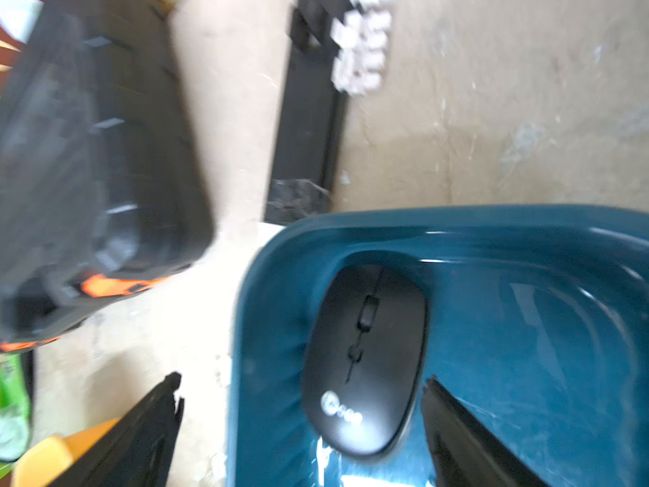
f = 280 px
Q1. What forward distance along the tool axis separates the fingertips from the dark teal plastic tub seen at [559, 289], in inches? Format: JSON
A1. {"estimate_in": 1.4}

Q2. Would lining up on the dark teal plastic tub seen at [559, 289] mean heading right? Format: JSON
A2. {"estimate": true}

